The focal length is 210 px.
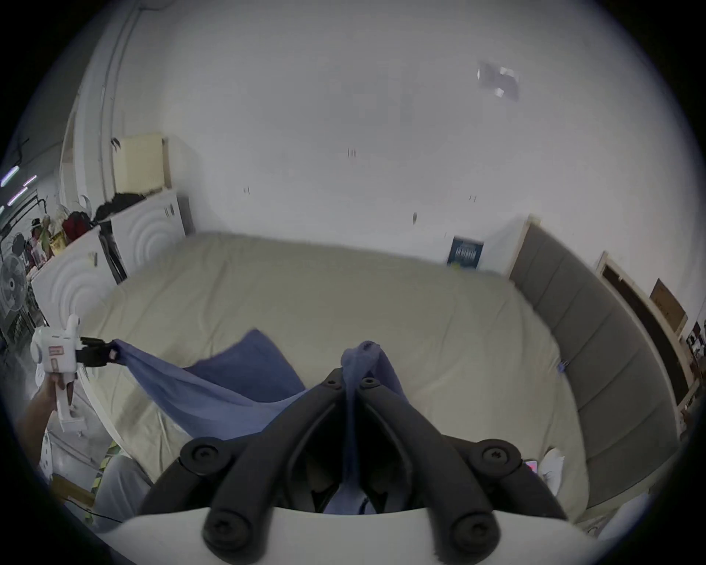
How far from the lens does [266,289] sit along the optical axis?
2.355 ft

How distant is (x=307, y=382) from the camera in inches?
17.39

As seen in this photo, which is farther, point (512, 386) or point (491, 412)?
point (512, 386)

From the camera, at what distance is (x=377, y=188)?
0.949 metres

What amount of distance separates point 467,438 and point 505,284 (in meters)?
0.758

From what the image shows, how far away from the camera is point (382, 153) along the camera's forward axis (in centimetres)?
85.2

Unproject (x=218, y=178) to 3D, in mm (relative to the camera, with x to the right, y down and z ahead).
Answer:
(-872, -677, 1060)

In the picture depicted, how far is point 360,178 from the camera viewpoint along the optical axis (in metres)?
0.939

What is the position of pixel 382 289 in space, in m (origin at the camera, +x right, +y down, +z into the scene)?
(0.108, 0.024, 0.763)

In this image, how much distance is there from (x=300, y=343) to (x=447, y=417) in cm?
41.2

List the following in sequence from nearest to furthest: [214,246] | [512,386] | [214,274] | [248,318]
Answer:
[512,386], [248,318], [214,274], [214,246]

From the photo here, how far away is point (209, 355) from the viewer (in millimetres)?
454

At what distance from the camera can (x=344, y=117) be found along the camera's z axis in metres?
0.783

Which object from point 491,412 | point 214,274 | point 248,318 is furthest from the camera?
point 214,274

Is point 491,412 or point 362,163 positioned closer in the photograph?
point 491,412

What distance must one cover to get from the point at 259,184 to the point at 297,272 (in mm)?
649

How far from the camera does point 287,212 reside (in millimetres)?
1107

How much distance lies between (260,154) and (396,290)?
102.3 centimetres

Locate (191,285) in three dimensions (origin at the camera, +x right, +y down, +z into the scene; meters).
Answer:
(-0.666, 0.011, 0.693)

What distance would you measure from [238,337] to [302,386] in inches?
9.63

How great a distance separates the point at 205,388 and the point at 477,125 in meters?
1.342

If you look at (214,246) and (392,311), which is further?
(214,246)

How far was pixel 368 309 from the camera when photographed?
2.184 ft
